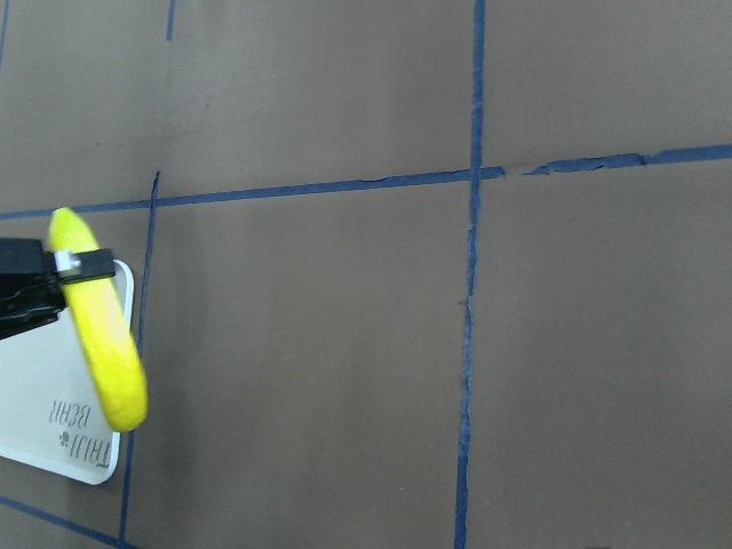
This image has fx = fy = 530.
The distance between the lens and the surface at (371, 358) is 480 millimetres.
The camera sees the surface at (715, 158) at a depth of 369 millimetres.
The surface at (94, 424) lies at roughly 648 millimetres from the camera.
